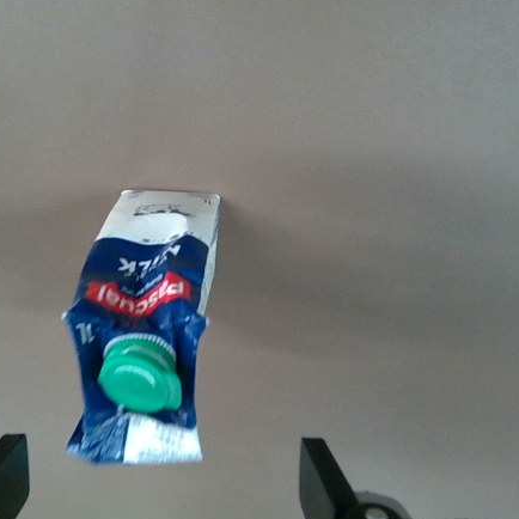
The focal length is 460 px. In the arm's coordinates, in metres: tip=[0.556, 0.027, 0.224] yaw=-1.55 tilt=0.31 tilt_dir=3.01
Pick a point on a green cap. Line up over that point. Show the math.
Green cap: pixel (139, 379)
Spot straight below the gripper: (175, 393)
Gap right in the image: about -0.015 m
Gap up in the image: about 0.006 m
Image right, in the arm's axes = (cos(yaw), sin(yaw)) = (cos(-1.55), sin(-1.55)) = (0.021, -1.000)
Image up, in the arm's axes = (-sin(yaw), cos(yaw)) = (1.000, 0.021)
Move = gap right * image right + gap up * image up = -0.015 * (0.021, -1.000) + 0.006 * (1.000, 0.021) = (0.006, 0.015) m
Goal = tip + move = (0.556, 0.027) + (0.006, 0.015) = (0.562, 0.042) m
Distance to move = sqrt(0.006^2 + 0.015^2) = 0.016 m
Lined up before the move (within 0.02 m)? 0.016 < 0.02, so yes
